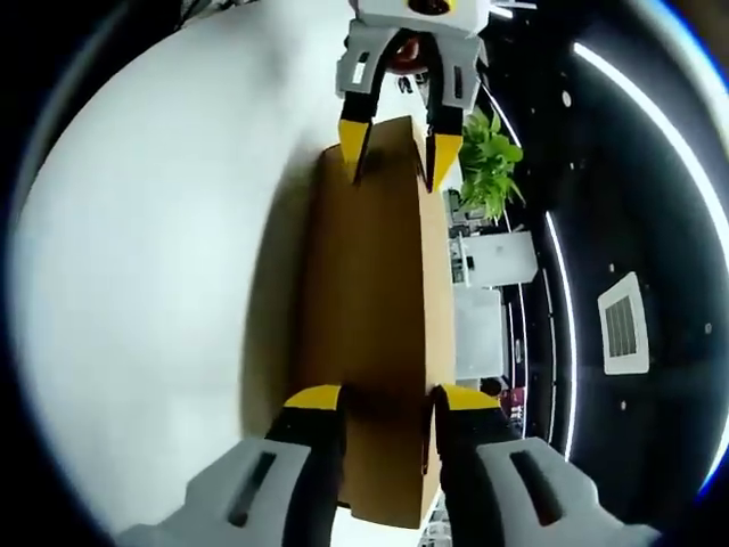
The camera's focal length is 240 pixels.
Question: Depth order question: does the surface at column 482, row 103 come after the green plant going away from the camera? (Use "n/a" if it's out of view.)
Answer: yes

Question: How much distance separates the camera from the box seen at column 369, row 286? Use a full sentence. (Use "n/a" if it's out of view.)
Answer: In camera coordinates, the box seen at column 369, row 286 has a depth of 5.3 inches.

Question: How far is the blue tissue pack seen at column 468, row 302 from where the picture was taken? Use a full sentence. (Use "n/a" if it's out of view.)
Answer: n/a

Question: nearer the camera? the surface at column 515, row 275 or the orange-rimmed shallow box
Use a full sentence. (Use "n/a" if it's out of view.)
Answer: n/a

Question: which of the surface at column 525, row 248 and the surface at column 275, row 304 does the camera see from farther away
Use a full sentence.
Answer: In terms of distance to the camera, between the surface at column 525, row 248 and the surface at column 275, row 304 the larger belongs to the surface at column 525, row 248.

Question: What's the range from the camera to the surface at column 396, row 354? Use a full sentence.
Answer: In camera coordinates, the surface at column 396, row 354 has a depth of 4.5 inches.

